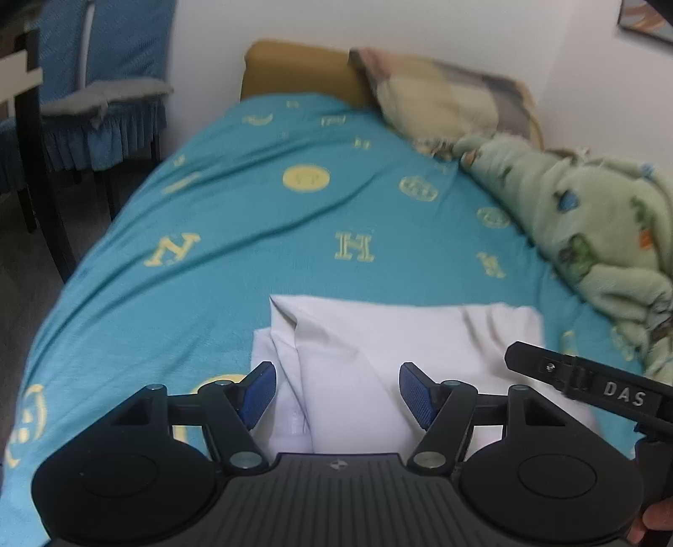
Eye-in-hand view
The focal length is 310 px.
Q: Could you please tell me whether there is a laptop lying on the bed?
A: No, there is no laptop on the bed.
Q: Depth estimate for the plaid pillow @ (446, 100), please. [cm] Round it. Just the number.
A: 73
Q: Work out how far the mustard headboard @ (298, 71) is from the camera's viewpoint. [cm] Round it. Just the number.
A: 77
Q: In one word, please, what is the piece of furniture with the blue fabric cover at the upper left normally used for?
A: Sitting
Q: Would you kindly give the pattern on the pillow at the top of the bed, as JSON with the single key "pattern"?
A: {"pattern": "plaid"}
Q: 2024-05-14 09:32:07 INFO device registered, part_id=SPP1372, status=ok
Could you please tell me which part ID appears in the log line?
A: Part ID SPP1372
